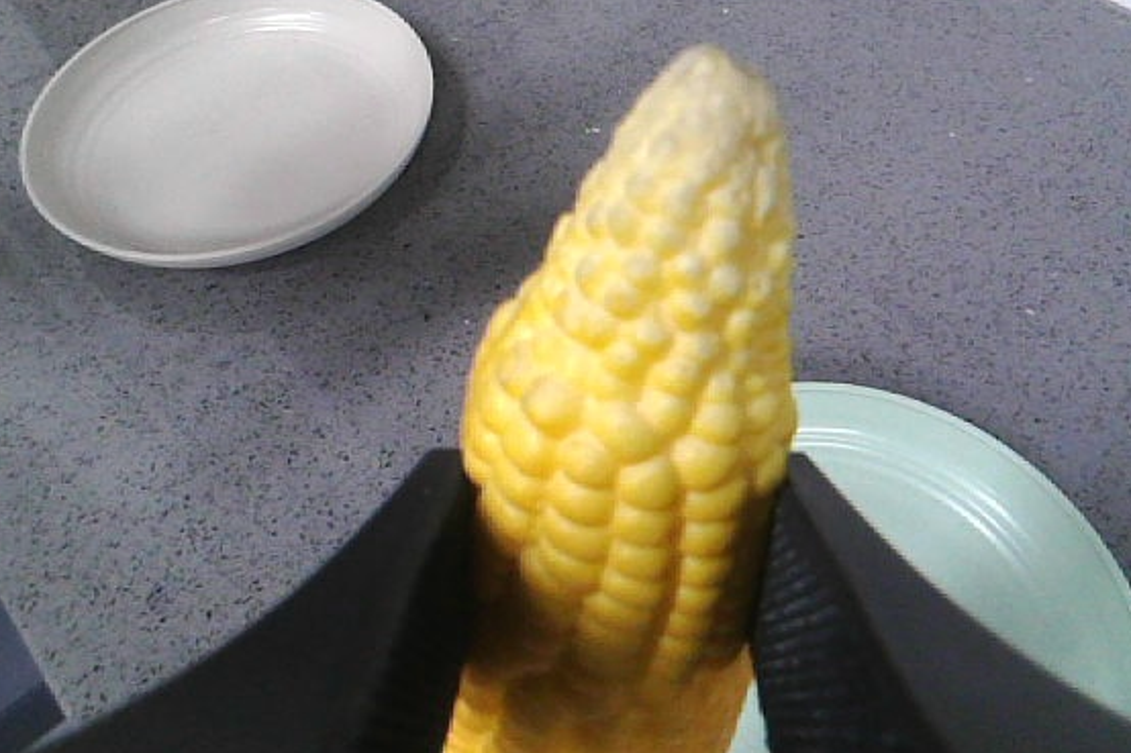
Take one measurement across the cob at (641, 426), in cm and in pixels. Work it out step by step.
Physical span ~ 3.5 cm
Edges: (465, 412), (792, 438)
Span in pixels = sqrt((792 - 465)**2 + (438 - 412)**2) = 328 px
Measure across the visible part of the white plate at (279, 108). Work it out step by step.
Physical span ~ 20.2 cm
Edges: (28, 192), (429, 59)
Span in pixels = sqrt((429 - 28)**2 + (192 - 59)**2) = 422 px
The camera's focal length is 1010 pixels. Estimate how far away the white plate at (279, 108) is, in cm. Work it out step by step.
Depth = focal length * physical span / span in pixels = 1010 * 20.2 / 422 = 48.3 cm
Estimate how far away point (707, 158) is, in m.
0.097
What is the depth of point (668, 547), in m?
0.100
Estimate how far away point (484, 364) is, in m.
0.110
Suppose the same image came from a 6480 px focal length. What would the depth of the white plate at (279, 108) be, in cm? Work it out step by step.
Depth = focal length * physical span / span in pixels = 6480 * 20.2 / 422 = 310.2 cm
